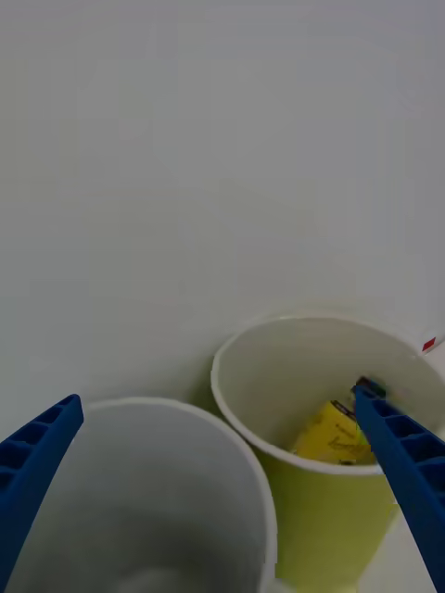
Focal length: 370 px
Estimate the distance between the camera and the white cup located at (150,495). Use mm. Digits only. 334
